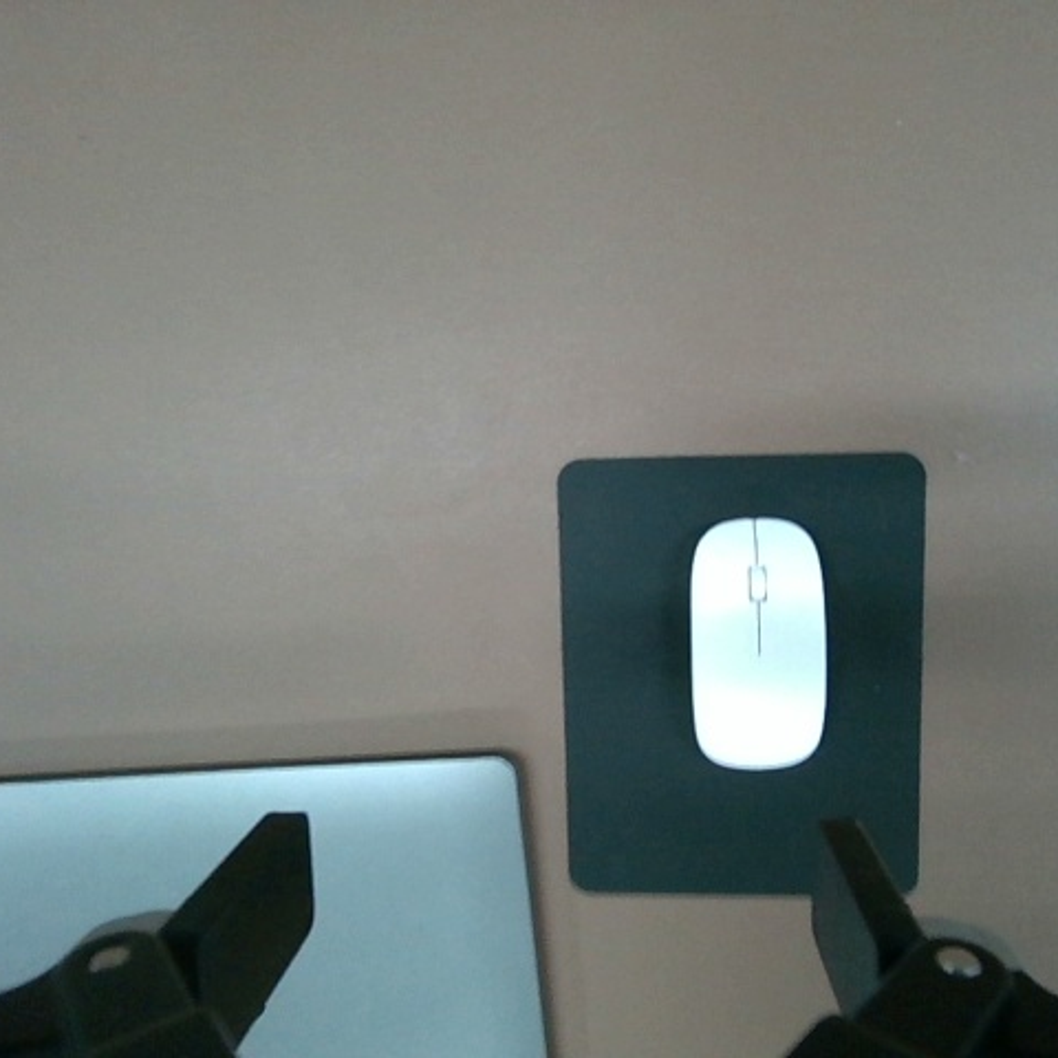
Which direction should the mouse be nudged, right or left, to bring it sideways toward the silver laptop in the picture?

left

Working rightmost-first in the camera view, which should be grasped before the other, the silver laptop or the mouse?

the mouse

